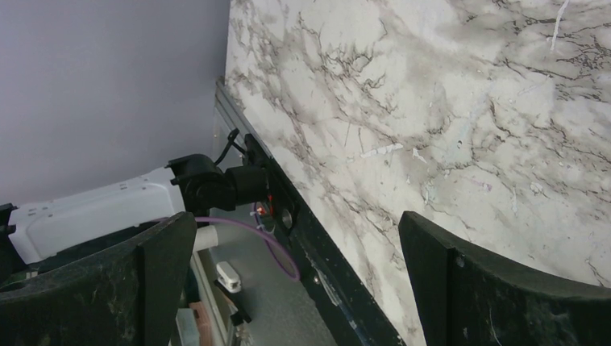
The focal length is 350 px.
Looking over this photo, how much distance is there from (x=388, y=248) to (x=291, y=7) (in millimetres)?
317

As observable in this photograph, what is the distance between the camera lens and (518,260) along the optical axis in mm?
234

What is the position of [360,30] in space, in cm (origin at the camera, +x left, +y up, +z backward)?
(-5.3, 13.8, -33.6)

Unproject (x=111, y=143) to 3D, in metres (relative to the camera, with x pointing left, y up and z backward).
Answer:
(0.403, 0.060, -0.728)

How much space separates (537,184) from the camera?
216 millimetres

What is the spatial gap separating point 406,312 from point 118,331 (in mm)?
307

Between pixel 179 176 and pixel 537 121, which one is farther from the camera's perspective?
pixel 179 176

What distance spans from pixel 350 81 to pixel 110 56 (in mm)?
488

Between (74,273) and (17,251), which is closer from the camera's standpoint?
(74,273)

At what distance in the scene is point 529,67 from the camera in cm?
20.9

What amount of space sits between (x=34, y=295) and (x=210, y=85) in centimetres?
72.9

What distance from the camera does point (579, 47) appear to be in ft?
0.61

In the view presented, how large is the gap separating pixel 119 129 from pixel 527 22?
0.72 m

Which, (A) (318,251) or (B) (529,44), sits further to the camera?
(A) (318,251)

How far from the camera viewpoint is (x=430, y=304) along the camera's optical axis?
0.372 feet

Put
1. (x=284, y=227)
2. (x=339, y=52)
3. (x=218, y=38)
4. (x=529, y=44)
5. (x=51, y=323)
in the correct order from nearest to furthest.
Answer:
1. (x=51, y=323)
2. (x=529, y=44)
3. (x=339, y=52)
4. (x=284, y=227)
5. (x=218, y=38)

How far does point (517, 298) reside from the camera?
6.6 cm

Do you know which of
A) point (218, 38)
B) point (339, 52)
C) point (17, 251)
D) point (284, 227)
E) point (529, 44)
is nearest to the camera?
point (529, 44)

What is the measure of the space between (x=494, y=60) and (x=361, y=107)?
14.3 centimetres

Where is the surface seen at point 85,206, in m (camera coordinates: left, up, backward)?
(0.271, -0.041, -0.430)

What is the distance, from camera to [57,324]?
6.8 centimetres

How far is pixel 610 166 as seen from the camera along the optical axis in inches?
7.15

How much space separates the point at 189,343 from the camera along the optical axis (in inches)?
74.97
